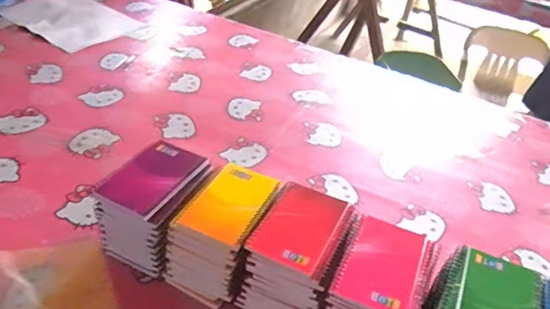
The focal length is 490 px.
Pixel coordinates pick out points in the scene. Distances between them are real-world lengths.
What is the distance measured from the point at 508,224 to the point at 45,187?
2.409ft

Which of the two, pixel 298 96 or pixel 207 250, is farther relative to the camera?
pixel 298 96

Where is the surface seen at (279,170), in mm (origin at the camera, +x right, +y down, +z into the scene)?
(8, 27, 838)

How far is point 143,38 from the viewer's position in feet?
3.93

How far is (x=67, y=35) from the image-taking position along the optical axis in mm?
1119

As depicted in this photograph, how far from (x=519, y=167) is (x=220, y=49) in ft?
2.31

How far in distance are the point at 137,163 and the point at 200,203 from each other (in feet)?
0.42

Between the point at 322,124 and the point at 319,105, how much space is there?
0.258 ft

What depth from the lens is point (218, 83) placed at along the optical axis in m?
1.05

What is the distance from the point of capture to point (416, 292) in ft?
1.74

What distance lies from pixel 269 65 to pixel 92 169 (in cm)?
50.4

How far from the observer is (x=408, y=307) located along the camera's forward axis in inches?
20.04

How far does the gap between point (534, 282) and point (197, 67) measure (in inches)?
31.35

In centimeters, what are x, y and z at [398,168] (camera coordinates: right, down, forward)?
(22.0, 2.5, 87.8)

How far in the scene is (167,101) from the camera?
0.96m

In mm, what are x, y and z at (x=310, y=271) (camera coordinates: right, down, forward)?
(39, 126, 531)

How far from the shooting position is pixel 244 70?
110.2cm

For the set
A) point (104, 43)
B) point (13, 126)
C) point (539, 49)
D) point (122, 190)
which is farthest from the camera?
point (539, 49)

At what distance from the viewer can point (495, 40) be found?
7.847ft

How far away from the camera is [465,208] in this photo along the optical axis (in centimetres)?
81.7

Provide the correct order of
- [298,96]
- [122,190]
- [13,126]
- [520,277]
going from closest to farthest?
[520,277], [122,190], [13,126], [298,96]

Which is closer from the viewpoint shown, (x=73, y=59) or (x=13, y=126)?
(x=13, y=126)
